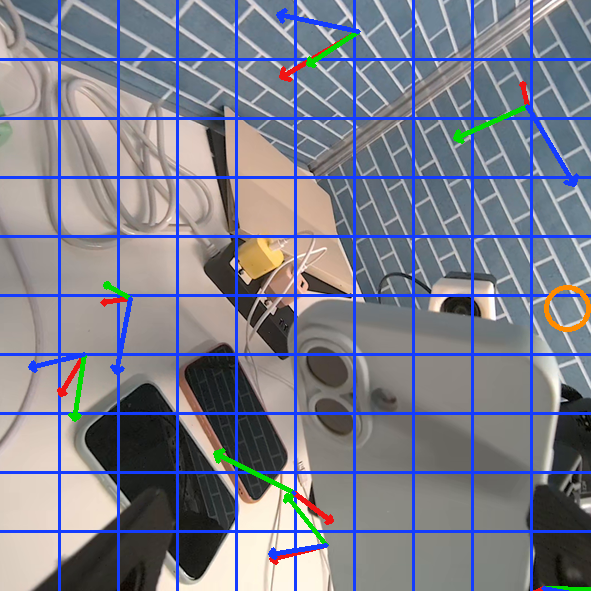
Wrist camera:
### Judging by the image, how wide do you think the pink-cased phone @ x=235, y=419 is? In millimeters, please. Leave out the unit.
62

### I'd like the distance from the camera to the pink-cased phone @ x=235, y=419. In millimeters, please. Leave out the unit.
388

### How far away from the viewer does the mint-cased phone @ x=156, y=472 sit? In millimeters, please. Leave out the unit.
307

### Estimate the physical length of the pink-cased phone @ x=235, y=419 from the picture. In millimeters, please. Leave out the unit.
144

